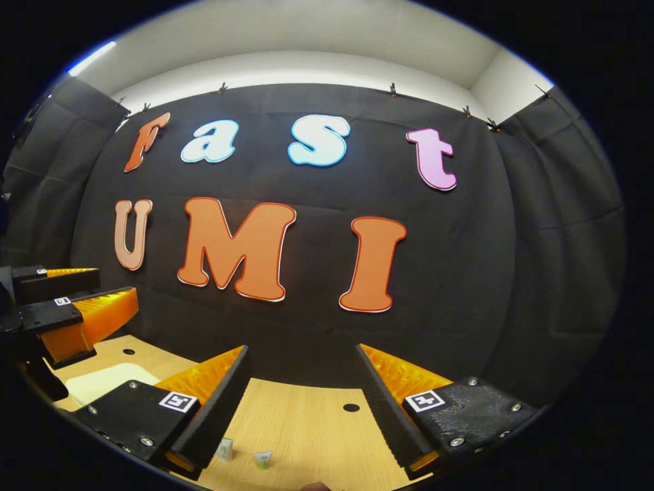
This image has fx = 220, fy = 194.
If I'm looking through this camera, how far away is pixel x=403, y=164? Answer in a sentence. The depth of pixel x=403, y=164 is 61.4 centimeters.
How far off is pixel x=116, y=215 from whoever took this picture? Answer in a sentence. From the lens, pixel x=116, y=215 is about 56.9 centimeters away.
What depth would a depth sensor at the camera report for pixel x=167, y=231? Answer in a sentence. Along the camera's viewing axis, pixel x=167, y=231 is 58.1 centimeters out.
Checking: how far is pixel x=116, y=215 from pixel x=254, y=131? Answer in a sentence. The actual distance between pixel x=116, y=215 and pixel x=254, y=131 is close to 68.0 centimeters.
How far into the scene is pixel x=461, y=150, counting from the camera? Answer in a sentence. The photo places pixel x=461, y=150 at a depth of 63.1 centimeters.
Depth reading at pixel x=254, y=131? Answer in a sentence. By my estimate, pixel x=254, y=131 is 62.1 centimeters from the camera.
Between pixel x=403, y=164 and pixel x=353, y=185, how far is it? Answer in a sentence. Taking depth into account, pixel x=353, y=185 and pixel x=403, y=164 are 19.1 centimeters apart.
